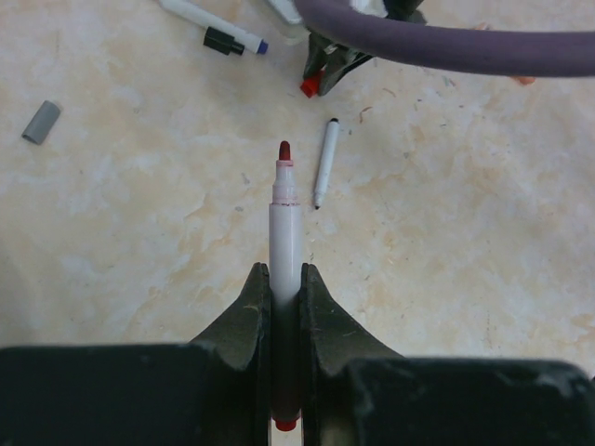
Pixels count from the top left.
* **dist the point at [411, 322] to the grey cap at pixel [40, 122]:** 318 millimeters
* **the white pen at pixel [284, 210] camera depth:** 110 millimeters
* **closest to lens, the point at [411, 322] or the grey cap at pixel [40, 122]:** The grey cap at pixel [40, 122]
